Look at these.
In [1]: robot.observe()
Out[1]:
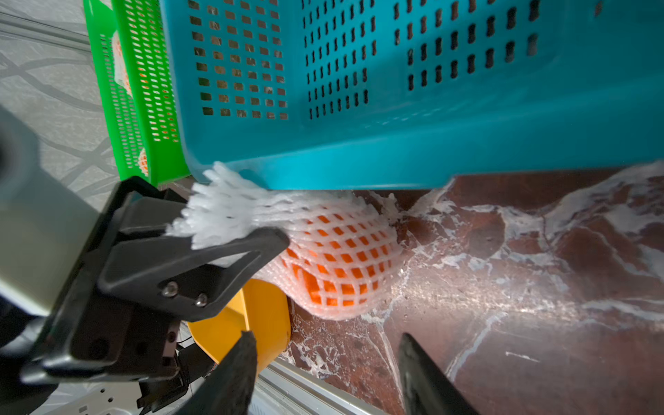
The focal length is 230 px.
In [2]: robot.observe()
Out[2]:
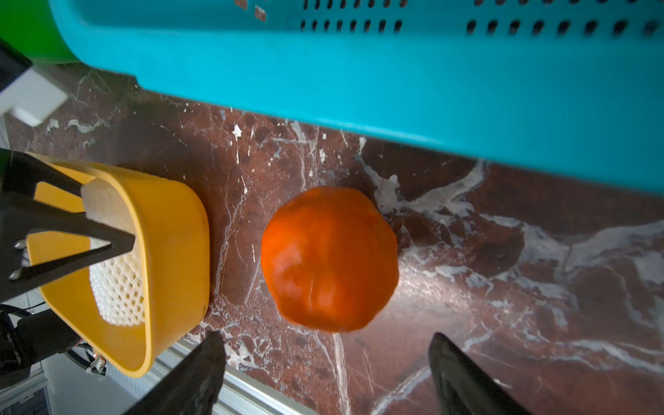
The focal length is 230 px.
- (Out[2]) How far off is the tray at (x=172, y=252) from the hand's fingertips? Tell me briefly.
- The gap is 0.149 m.
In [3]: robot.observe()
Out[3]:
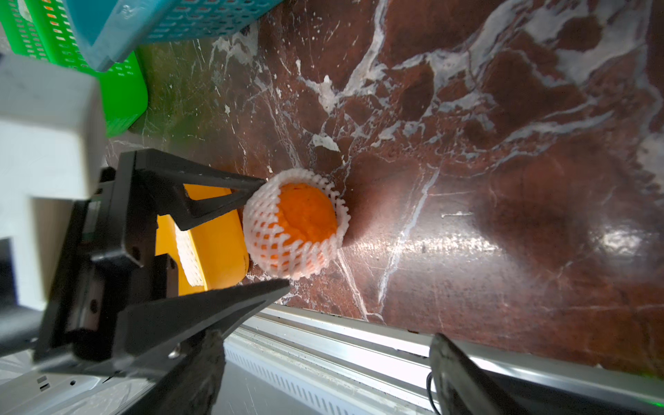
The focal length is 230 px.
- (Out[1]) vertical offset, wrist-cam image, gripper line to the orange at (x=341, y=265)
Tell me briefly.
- The orange at (x=341, y=265) is 0.004 m up.
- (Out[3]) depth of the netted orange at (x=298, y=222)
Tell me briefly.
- About 0.151 m from the camera.
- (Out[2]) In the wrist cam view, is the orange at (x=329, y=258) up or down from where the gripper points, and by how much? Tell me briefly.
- Around 0.026 m up, I think.
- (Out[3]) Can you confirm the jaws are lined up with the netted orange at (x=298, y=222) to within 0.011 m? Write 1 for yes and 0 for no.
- 0
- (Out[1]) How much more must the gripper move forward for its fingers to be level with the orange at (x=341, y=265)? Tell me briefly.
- Something like 0.039 m.
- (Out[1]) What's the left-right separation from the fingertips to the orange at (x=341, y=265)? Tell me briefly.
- Best guess: 0.008 m right.
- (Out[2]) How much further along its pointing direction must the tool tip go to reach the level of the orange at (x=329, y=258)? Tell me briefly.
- 0.017 m along the approach axis.
